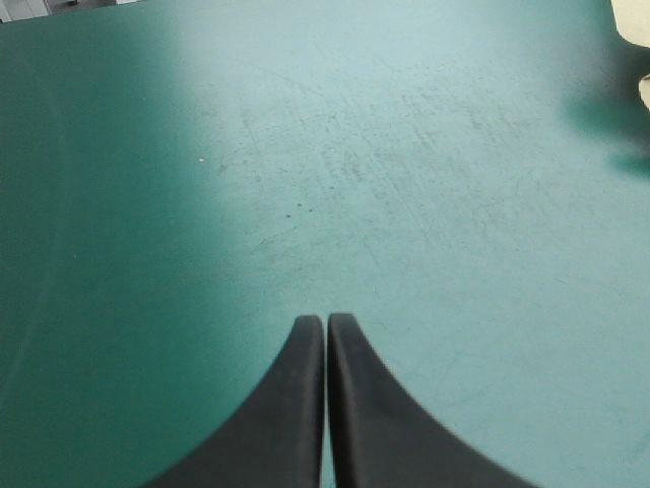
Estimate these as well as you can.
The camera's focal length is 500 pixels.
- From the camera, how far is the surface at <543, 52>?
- 0.515 m
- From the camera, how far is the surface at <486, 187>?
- 0.381 m
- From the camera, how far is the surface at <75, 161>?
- 0.432 m
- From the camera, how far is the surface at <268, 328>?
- 0.306 m
